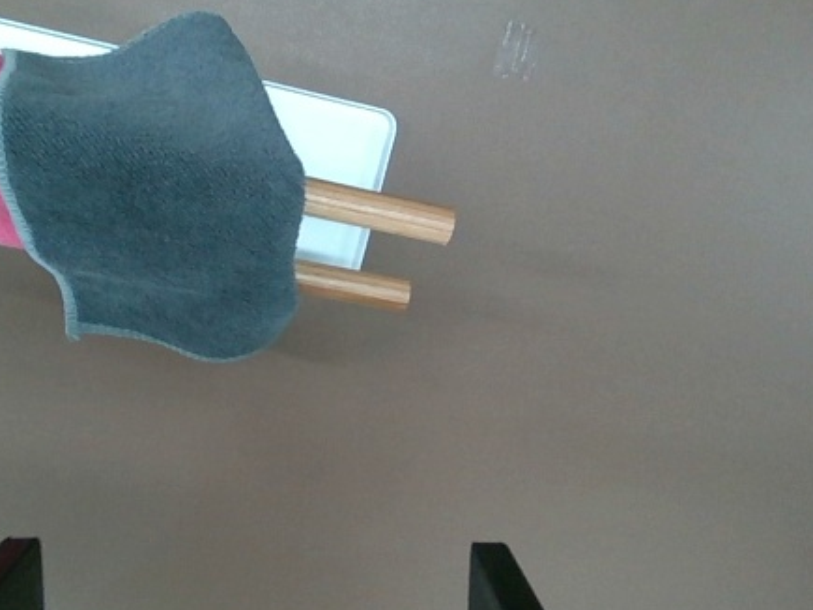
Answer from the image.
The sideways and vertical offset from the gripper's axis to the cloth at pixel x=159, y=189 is 4.2 centimeters to the left and 8.6 centimeters up.
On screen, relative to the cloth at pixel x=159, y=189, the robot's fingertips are lower.
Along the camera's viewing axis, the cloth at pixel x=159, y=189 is 26.2 centimeters out.
